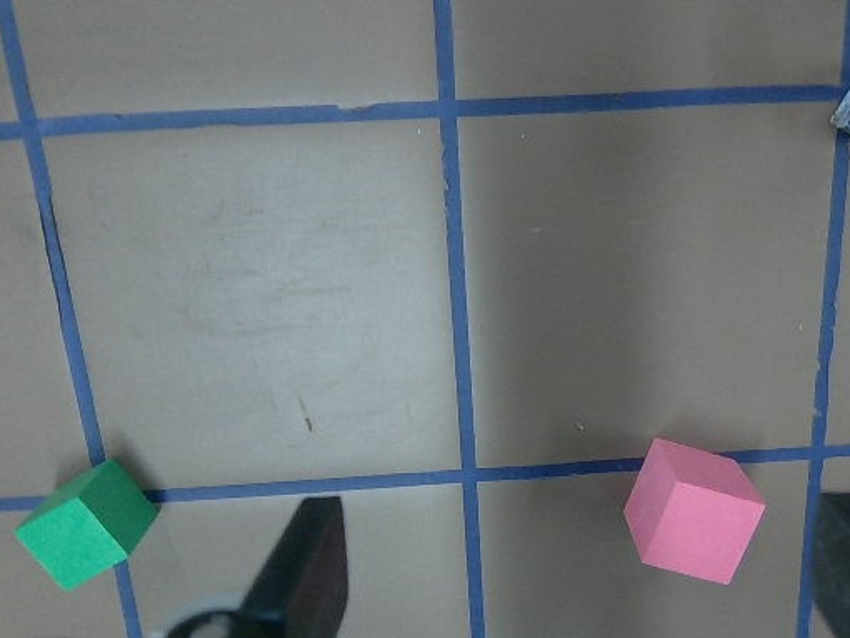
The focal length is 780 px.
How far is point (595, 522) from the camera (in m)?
0.541
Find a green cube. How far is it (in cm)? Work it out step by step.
Position in the image: (92, 523)
Opposite edges: (58, 488), (118, 562)
Size in pixels = sqrt((118 - 58)^2 + (562 - 488)^2) = 95 px
Actual size ≈ 5.9 cm
Depth = focal length * actual size / size in pixels = 780 * 5.9 / 95 = 48.4 cm
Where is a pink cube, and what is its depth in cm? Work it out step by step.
Position in the image: (695, 510)
Opposite edges: (632, 492), (752, 532)
Size in pixels = sqrt((752 - 632)^2 + (532 - 492)^2) = 126 px
Actual size ≈ 8.2 cm
Depth = focal length * actual size / size in pixels = 780 * 8.2 / 126 = 50.8 cm
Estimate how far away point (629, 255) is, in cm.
48.8
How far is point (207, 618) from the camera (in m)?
0.100
